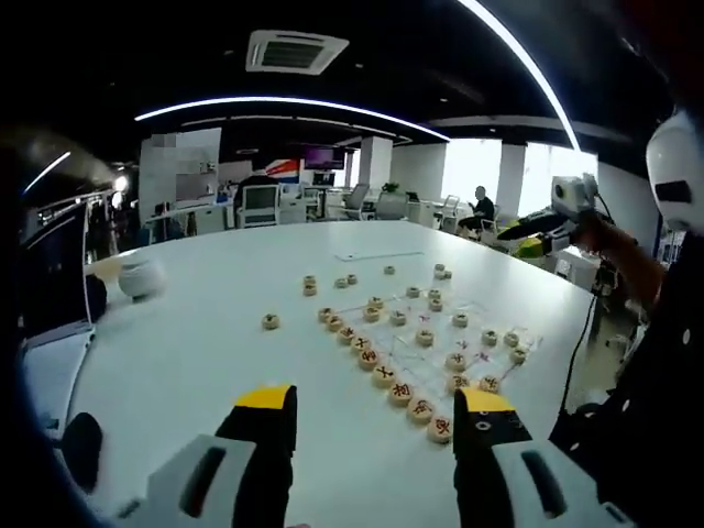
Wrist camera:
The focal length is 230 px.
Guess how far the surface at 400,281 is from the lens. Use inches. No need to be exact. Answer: 20 inches.
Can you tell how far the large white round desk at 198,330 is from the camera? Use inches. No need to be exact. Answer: 11 inches.
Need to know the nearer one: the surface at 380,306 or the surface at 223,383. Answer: The surface at 223,383.
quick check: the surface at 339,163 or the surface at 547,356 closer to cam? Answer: The surface at 547,356.
